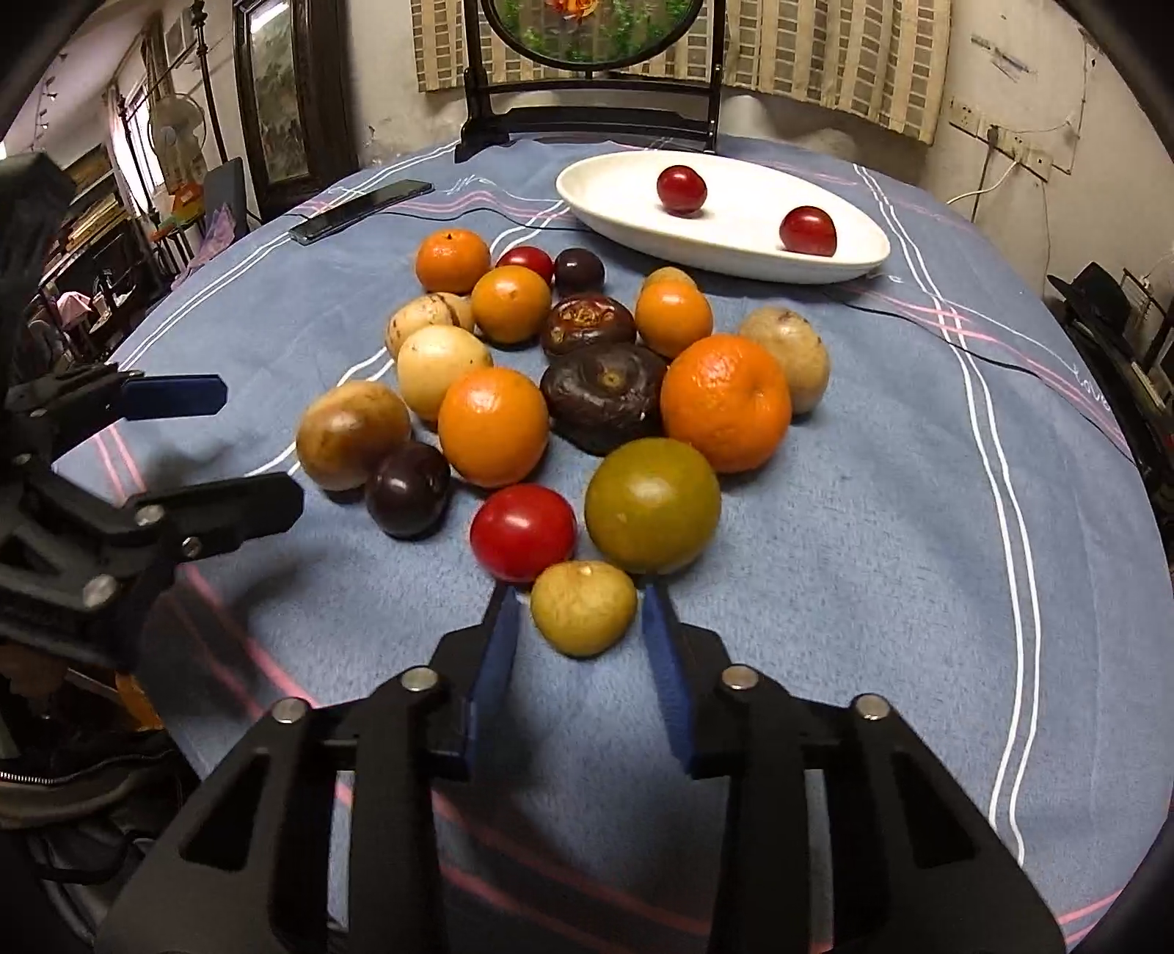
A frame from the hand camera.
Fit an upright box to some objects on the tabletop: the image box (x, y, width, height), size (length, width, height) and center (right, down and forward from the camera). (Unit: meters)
- pale yellow fruit: [530, 561, 107, 97]; [0.025, 0.021, 0.021]; [0.000, 0.036, 0.114] m
- green round fruit: [585, 437, 136, 136]; [0.034, 0.030, 0.032]; [0.018, 0.013, 0.124] m
- brown round fruit: [365, 440, 88, 99]; [0.029, 0.024, 0.019]; [-0.056, 0.007, 0.139] m

